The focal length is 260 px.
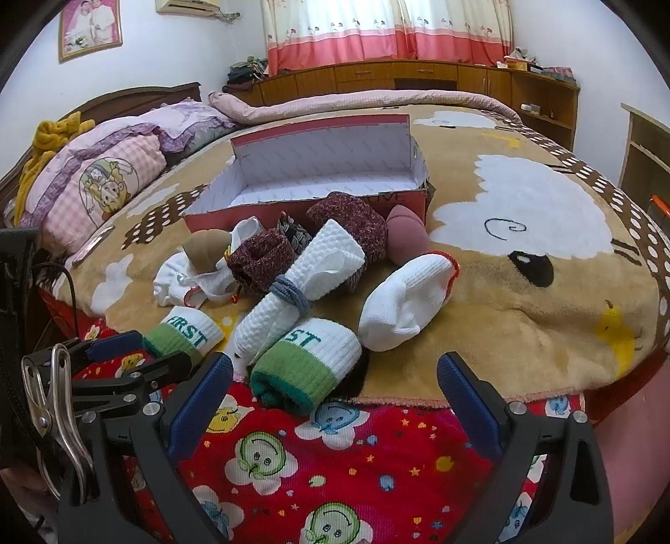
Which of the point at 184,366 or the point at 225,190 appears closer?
the point at 184,366

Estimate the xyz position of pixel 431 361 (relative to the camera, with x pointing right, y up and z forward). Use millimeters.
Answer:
(61, -51, 151)

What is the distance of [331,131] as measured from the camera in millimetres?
320

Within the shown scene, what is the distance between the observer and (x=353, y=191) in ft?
1.050

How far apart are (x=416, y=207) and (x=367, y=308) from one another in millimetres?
124

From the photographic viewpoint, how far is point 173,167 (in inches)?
34.29

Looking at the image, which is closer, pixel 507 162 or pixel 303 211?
pixel 303 211

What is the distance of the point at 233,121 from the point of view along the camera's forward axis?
3.791ft

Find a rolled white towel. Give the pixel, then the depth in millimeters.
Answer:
[302,284], 152 millimeters

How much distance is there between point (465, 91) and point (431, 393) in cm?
258.0

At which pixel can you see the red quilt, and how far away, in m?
(335,469), 0.110 m

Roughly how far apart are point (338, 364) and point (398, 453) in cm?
6.0

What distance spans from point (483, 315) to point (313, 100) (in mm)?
1503

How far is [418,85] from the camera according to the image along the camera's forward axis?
68.80 inches

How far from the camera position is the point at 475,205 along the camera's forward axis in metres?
0.261

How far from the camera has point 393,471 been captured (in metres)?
0.102

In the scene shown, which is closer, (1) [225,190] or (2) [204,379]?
(2) [204,379]

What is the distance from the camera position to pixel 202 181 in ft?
1.833

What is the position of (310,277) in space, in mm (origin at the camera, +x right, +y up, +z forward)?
(-15, 3, 151)
